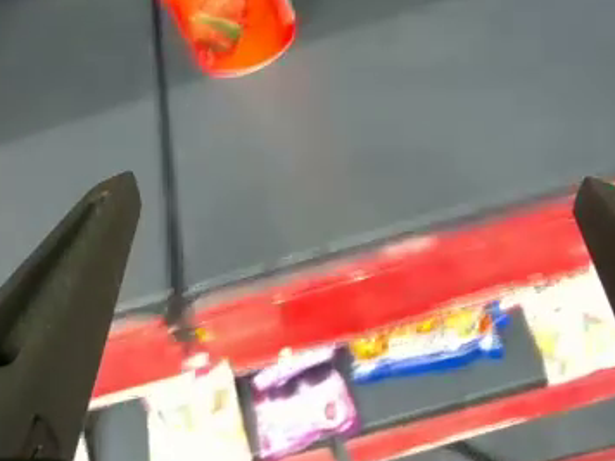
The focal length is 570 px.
In this image, the depth of the surface at <534, 220> is roughly 25.4 centimeters.
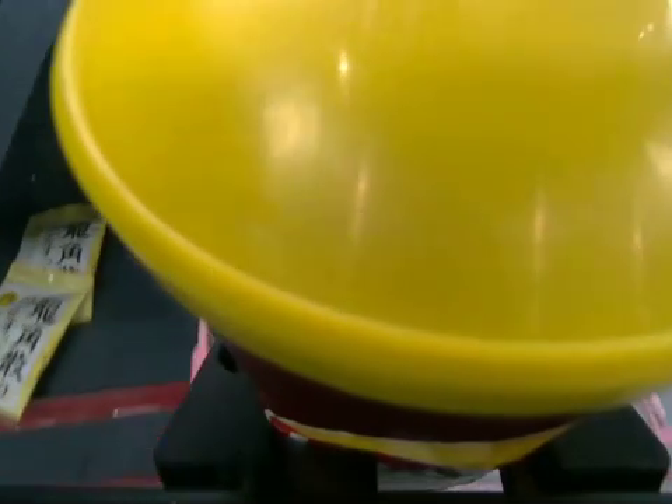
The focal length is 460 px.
In this image, the depth of the surface at <118, 273> is roughly 65.3 centimeters.
